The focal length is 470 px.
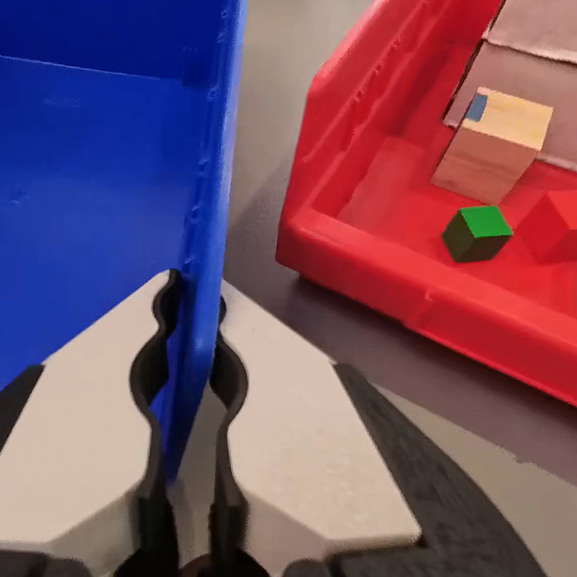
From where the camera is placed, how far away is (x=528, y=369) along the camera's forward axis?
19.8cm

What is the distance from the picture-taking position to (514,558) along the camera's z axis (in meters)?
0.066

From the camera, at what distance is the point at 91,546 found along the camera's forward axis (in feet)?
0.193

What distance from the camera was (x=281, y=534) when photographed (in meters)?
0.065

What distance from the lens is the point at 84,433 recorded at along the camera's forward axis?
0.072 meters

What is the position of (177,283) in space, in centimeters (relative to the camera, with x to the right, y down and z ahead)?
(-3.3, -0.1, 12.7)

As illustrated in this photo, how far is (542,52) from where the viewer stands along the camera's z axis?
28.6cm

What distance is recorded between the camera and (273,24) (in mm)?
392

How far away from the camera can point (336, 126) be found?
0.199 m

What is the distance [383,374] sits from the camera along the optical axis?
224 millimetres
